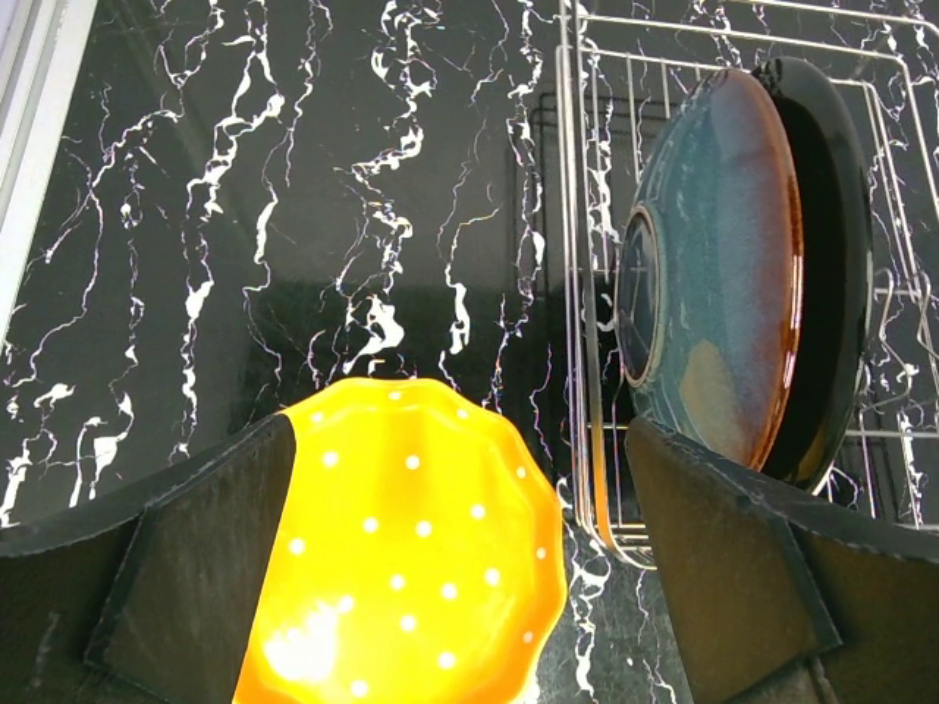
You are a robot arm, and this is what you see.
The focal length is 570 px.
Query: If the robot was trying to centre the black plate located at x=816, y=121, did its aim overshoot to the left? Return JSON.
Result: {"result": "yes"}
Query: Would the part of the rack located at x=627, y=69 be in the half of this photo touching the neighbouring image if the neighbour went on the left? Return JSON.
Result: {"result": "no"}
